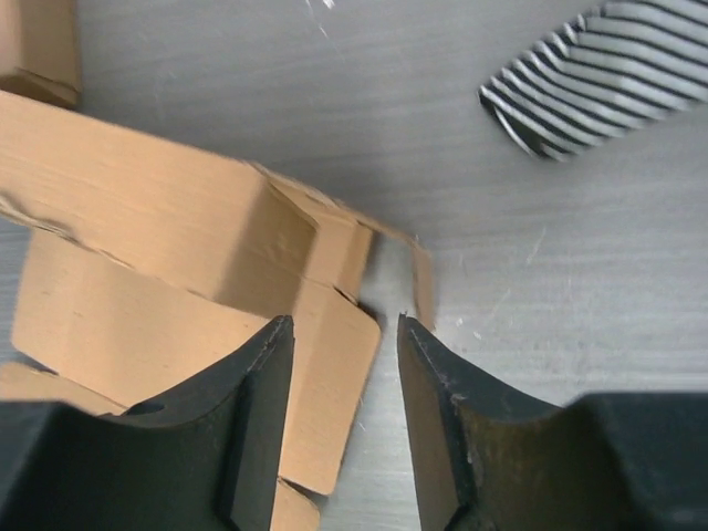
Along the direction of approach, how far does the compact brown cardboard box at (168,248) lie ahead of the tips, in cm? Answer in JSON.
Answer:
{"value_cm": 4.4}
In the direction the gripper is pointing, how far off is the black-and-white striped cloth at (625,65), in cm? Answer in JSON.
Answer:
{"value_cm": 19.1}
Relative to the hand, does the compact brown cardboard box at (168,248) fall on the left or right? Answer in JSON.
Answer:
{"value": "left"}
